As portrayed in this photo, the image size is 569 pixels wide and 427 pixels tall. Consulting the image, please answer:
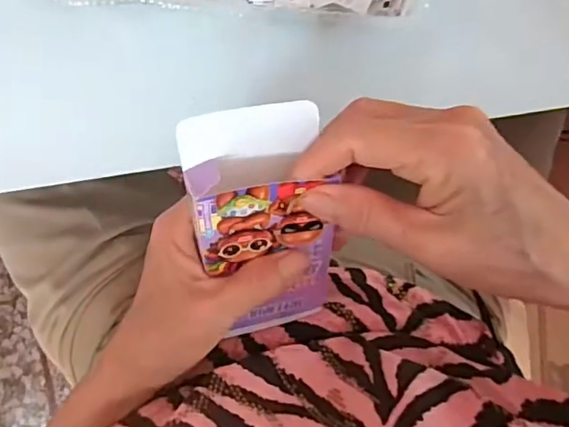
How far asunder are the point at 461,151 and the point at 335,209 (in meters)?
0.056

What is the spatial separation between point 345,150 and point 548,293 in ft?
0.319

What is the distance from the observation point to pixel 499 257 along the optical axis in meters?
0.251

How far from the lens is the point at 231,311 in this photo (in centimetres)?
28.7

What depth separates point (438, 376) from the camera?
31.2cm

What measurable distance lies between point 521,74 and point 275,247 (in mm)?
229

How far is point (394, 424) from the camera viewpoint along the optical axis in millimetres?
281

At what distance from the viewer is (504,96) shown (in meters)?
0.411

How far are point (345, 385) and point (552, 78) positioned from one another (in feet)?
0.829

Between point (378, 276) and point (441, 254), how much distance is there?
133 mm

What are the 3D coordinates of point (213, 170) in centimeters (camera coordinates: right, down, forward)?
(-3.4, -2.0, 26.2)

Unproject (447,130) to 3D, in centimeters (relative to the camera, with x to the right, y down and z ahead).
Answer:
(6.2, -3.5, 24.4)

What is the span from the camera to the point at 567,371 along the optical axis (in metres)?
0.830

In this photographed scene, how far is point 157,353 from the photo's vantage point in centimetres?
29.2

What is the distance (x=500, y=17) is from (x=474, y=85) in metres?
0.048

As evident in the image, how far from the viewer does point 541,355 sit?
89.2cm

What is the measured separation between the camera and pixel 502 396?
0.350 meters

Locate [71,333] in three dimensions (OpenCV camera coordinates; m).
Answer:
(-0.191, 0.107, 0.494)
